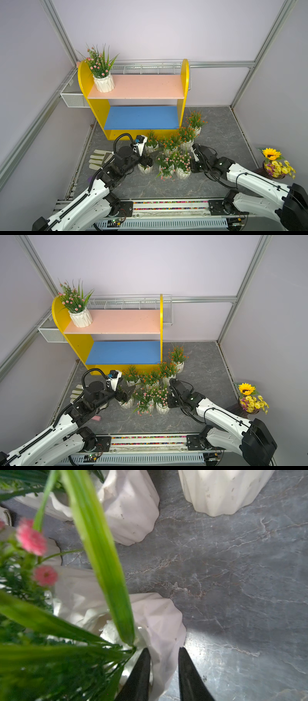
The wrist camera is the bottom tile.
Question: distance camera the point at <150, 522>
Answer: Its depth is about 15.9 centimeters.

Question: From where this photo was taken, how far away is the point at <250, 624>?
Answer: I'd say 13.2 centimeters.

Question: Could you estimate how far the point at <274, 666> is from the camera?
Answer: The camera is 12.4 centimeters from the point at <274, 666>.

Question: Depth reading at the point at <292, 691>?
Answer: Its depth is about 11.9 centimeters.

